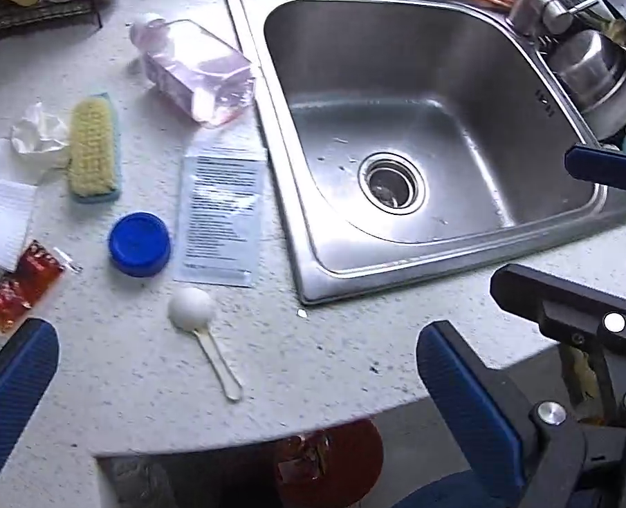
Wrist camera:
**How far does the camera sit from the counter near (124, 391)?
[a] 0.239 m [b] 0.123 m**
[a]

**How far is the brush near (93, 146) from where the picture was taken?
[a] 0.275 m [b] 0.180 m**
[a]

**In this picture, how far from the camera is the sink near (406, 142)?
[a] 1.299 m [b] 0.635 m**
[b]

